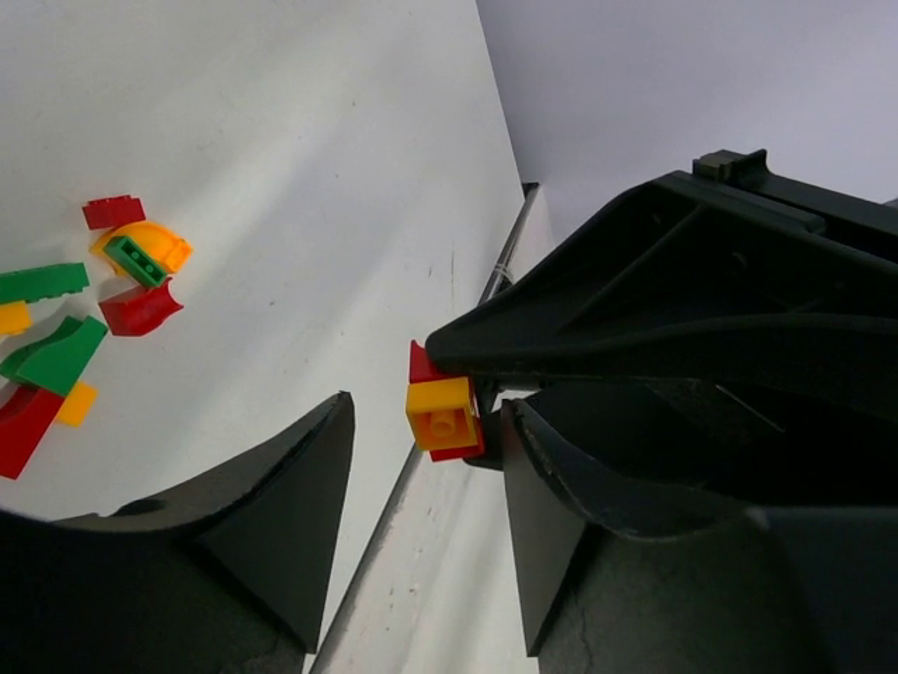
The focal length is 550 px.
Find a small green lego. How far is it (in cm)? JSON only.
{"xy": [51, 364], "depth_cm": 20.1}
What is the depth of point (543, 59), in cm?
63.4
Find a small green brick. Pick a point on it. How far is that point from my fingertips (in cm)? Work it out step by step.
Where the fingertips would meet: at (425, 405), depth ≈ 14.9 cm
Small green brick: at (119, 249), depth ≈ 22.0 cm
Ahead = object depth - fingertip depth = 22.0 - 14.9 = 7.1 cm
Right of the fingertips ≈ -12.6 cm
Down from the fingertips ≈ -5.4 cm
Total distance = √(ahead² + right² + down²) = √(7.1² + (-12.6)² + (-5.4)²) = 15.4 cm
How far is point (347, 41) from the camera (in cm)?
38.0
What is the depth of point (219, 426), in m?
0.288
